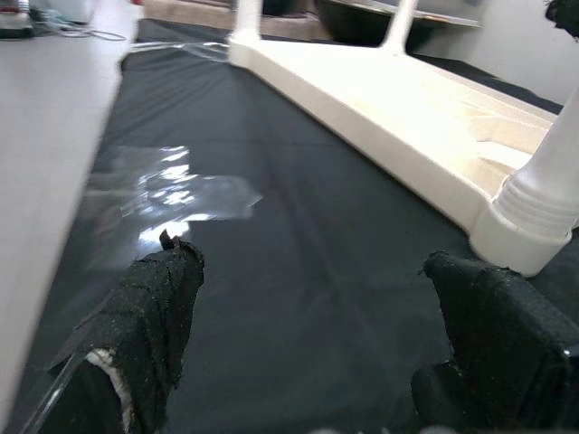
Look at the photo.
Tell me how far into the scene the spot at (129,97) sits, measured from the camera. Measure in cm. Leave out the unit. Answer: 42.4
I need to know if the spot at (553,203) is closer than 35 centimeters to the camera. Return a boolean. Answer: True
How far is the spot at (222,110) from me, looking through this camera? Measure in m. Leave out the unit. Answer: 0.436
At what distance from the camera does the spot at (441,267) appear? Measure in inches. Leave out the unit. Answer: 3.9
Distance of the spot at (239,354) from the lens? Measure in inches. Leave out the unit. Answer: 7.1
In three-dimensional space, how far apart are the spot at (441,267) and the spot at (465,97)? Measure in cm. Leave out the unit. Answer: 56.6
